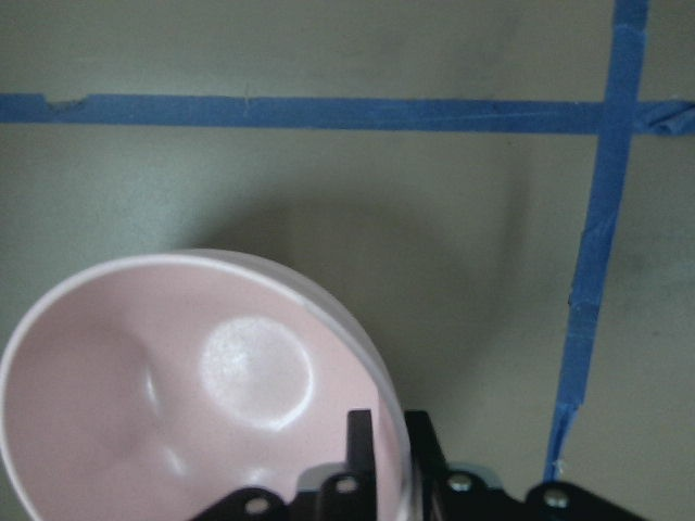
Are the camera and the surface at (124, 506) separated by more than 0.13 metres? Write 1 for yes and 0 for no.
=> 1
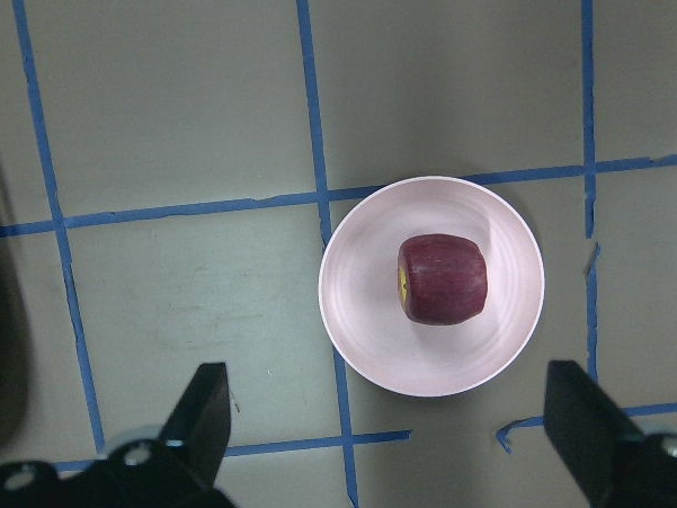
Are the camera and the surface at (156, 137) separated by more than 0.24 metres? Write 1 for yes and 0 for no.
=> 1
